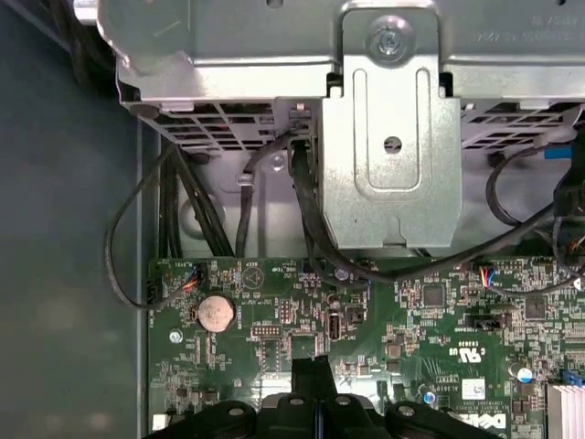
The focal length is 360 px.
Q: how far between the surface at 553,326 and the surface at 39,21
A: 28.0 cm.
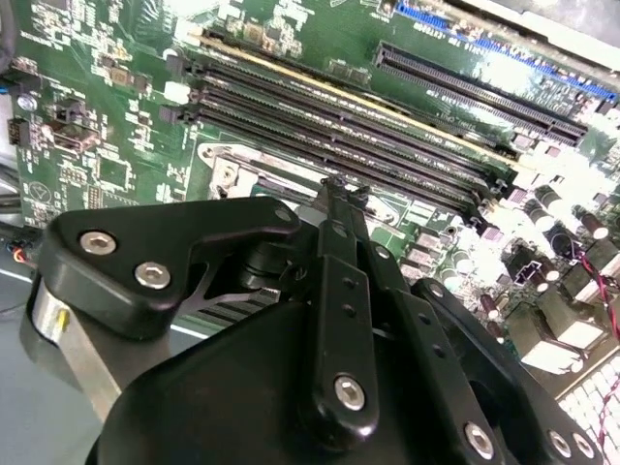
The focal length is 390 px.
Q: how far between the surface at 225,94 and the surface at 228,65
A: 1.2 cm.
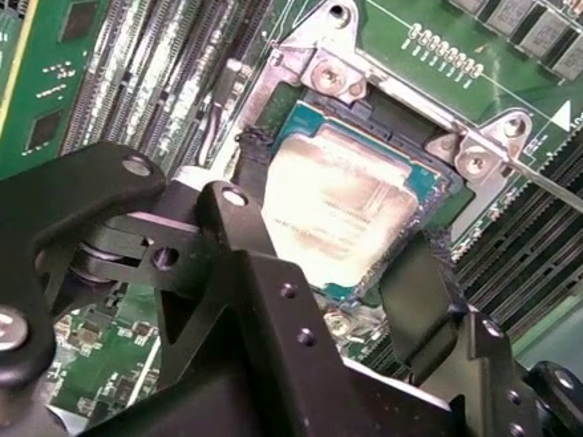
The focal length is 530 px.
Q: how far between the surface at 502,278 and the surface at 29,225
A: 14.2 cm.
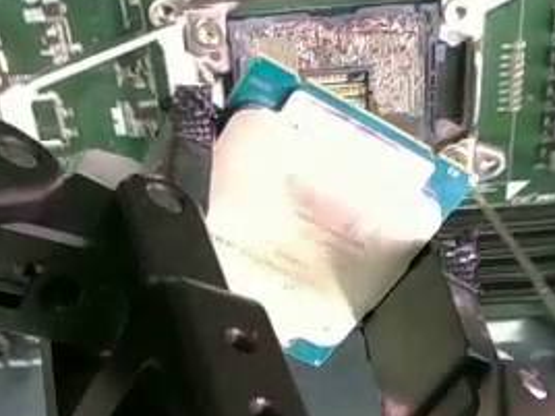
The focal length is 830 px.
Q: how far between the surface at 549,253 and the surface at 102,224
A: 20.4 cm.
